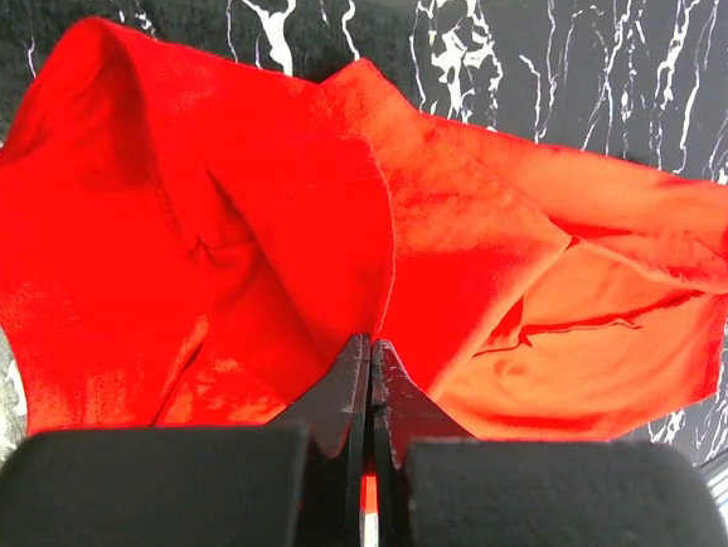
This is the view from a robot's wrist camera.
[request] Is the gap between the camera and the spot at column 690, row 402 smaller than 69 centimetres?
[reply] yes
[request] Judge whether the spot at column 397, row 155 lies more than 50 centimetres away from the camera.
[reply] no
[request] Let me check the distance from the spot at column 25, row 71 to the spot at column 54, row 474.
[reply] around 18.9 centimetres
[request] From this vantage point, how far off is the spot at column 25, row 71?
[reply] around 17.2 centimetres
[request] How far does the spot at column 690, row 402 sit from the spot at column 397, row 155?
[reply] around 47.5 centimetres
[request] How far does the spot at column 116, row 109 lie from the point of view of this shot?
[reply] around 18.3 centimetres
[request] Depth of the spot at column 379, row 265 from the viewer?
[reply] around 17.7 centimetres
